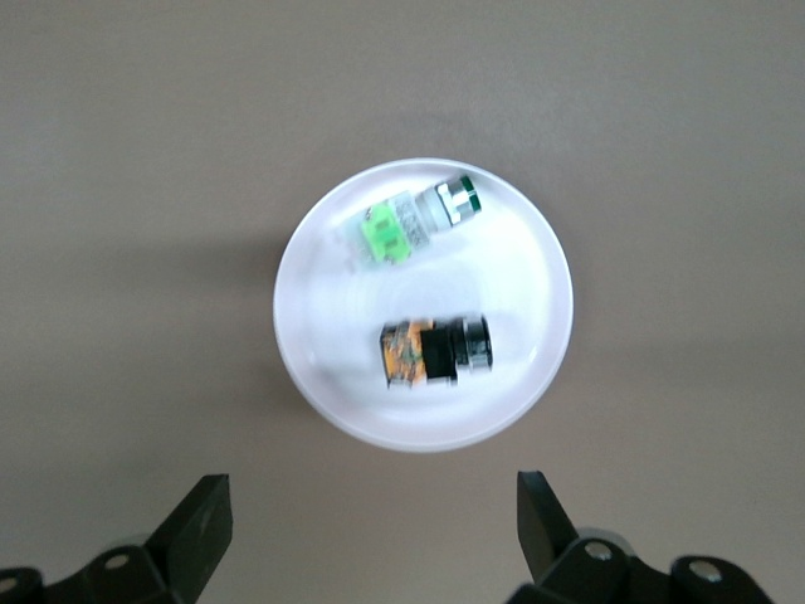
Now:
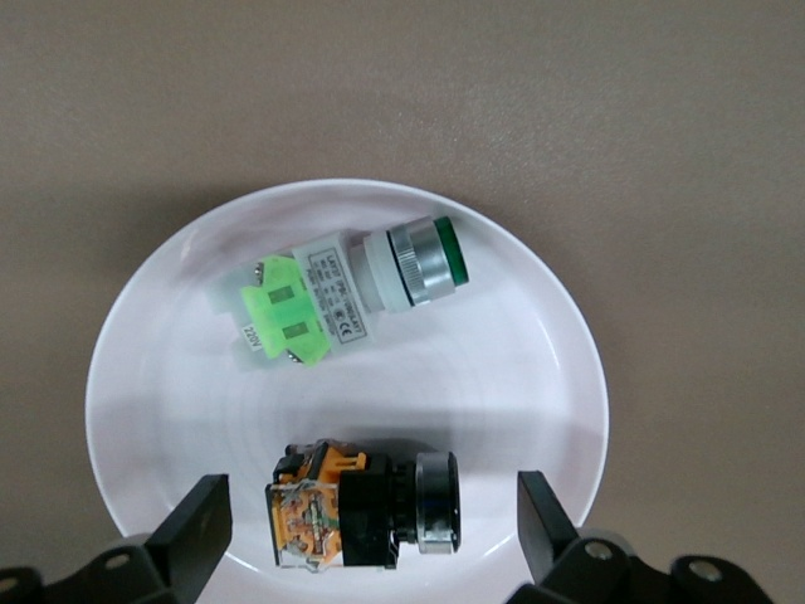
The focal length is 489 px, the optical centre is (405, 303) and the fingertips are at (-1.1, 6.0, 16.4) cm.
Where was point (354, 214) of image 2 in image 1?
[414, 180]
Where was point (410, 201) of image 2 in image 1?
[445, 169]
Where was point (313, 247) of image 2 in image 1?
[397, 197]
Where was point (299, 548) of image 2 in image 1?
[401, 373]
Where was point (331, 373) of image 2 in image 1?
[408, 275]
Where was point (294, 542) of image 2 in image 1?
[397, 371]
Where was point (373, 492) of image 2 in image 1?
[439, 337]
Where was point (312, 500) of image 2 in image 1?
[406, 345]
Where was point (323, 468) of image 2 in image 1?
[409, 329]
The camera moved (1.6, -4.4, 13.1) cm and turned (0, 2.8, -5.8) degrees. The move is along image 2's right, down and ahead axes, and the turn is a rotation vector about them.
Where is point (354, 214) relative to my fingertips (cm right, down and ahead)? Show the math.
Match in image 1: (414, 180)
Lens distortion: small
Corrected for the turn = (414, 180) rotated by (0, -2.8, 5.8) degrees = (403, 180)
Disparity in x = 403 − 354 = 49 px
Pixels from centre = 403 − 405 = -2 px
Depth = (focal length × move right − pixels from centre × move ahead) / disparity = (489 × 1.6 − (-2) × 13.1) / 49 = (782.4 − (-26.2)) / 49 = 808.6 / 49 = 16.5 cm
Right of the camera = (x − centre x) × depth / focal length = (354 − 405) × 16.5 / 489 = -1.7 cm
Down from the camera = (y − centre y) × depth / focal length = (214 − 303) × 16.5 / 489 = -3.0 cm
From the fingertips = (right, down, depth) − fingertips = (-1.7, -3.0, 16.5) − (-1.1, 6.0, 16.4) = (-0.6, -9.0, 0.1) cm
Between the fingers? no
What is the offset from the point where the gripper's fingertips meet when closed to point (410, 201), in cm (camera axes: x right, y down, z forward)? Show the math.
Match in image 1: (445, 169)
Lens distortion: small
Corrected for the turn = (445, 169) rotated by (0, -2.8, 5.8) degrees = (434, 173)
Disparity in y = 173 − 201 = -28 px
Pixels from centre = 173 − 303 = -130 px
Depth = (focal length × move down − pixels from centre × move ahead) / disparity = (489 × (-4.4) − (-130) × 13.1) / (-28) = (-2151.6 − (-1703)) / (-28) = -448.6 / (-28) = 16.0 cm
Right of the camera = (x − centre x) × depth / focal length = (410 − 405) × 16.0 / 489 = 0.2 cm
Down from the camera = (y − centre y) × depth / focal length = (201 − 303) × 16.0 / 489 = -3.3 cm
From the fingertips = (right, down, depth) − fingertips = (0.2, -3.3, 16.0) − (-1.1, 6.0, 16.4) = (1.3, -9.3, -0.4) cm
Between the fingers? no
